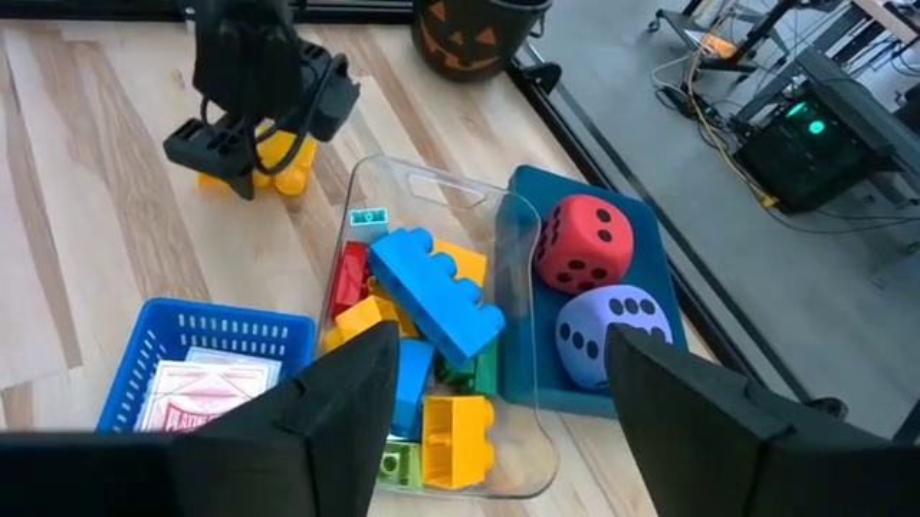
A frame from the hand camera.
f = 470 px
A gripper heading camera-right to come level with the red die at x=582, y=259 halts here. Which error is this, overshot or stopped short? Stopped short
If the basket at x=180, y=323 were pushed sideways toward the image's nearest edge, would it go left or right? Left
